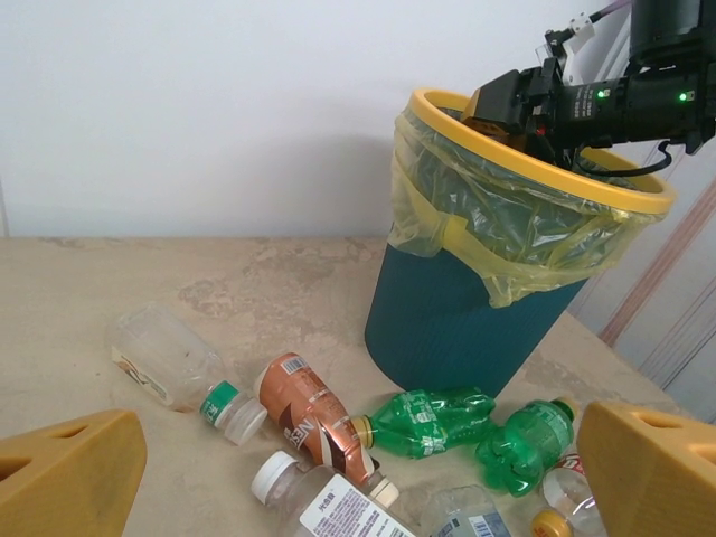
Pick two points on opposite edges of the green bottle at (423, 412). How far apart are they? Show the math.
Physical size ~ 6.6 cm
Opposite edges: (417, 390), (434, 453)
Size in the image = sqrt((434 - 417)**2 + (453 - 390)**2) = 65 px
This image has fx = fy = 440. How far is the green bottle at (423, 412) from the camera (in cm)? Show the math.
Distance from the camera = focal length * physical size / size in the image = 440 * 6.6 / 65 = 44.7 cm
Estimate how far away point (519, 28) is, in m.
0.739
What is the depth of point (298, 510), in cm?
32.6
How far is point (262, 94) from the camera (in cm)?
62.5
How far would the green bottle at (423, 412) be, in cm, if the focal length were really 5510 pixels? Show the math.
Distance from the camera = focal length * physical size / size in the image = 5510 * 6.6 / 65 = 559.5 cm
